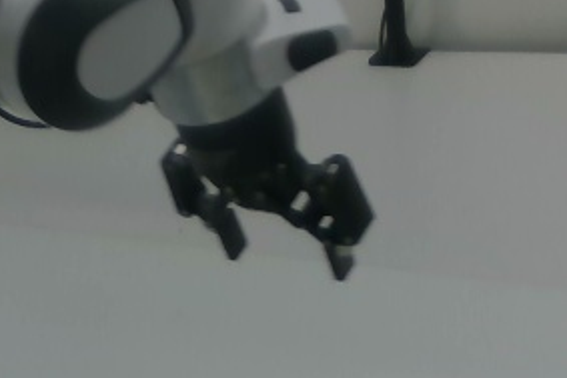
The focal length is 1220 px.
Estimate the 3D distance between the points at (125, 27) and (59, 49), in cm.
3.8
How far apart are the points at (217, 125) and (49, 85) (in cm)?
15.6
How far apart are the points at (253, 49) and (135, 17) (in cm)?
10.5
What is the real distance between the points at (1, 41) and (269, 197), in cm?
24.1
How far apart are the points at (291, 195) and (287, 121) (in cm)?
5.3
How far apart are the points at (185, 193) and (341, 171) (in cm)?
13.1
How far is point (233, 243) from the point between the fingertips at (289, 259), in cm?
4.5
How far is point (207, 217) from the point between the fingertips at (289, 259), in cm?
6.9
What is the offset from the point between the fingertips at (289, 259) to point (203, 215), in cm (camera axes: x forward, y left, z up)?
-0.9, 6.4, 3.2
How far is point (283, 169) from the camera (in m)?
0.80
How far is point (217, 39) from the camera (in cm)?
71.0
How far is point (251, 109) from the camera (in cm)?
76.5
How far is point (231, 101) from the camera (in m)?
0.74
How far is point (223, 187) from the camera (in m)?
0.83
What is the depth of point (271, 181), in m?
0.81
